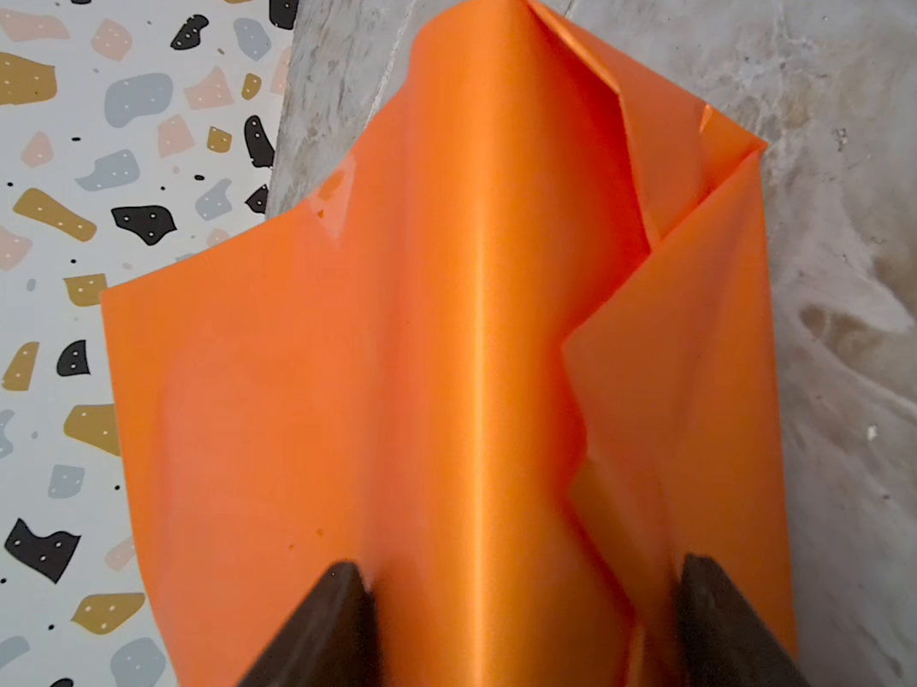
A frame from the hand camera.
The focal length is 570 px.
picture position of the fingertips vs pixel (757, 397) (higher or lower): Lower
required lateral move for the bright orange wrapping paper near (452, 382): Left
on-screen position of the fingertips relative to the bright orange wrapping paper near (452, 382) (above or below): Below
